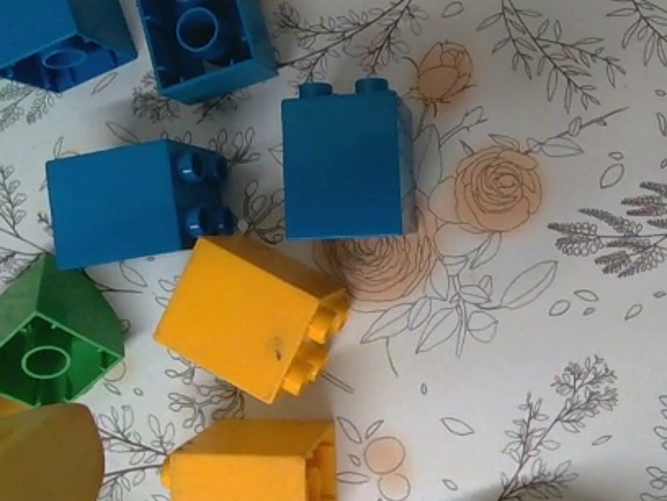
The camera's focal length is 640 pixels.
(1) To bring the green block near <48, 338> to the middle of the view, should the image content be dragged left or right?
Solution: right
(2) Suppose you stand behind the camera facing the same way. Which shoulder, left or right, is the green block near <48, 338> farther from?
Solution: right
